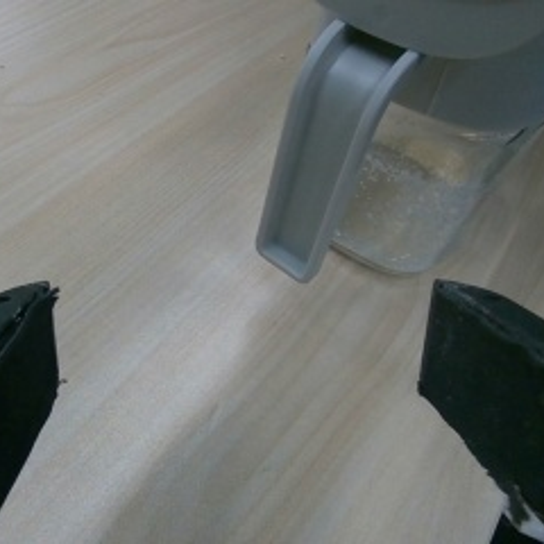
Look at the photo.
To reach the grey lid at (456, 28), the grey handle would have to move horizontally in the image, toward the right.
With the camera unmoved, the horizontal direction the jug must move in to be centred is left.
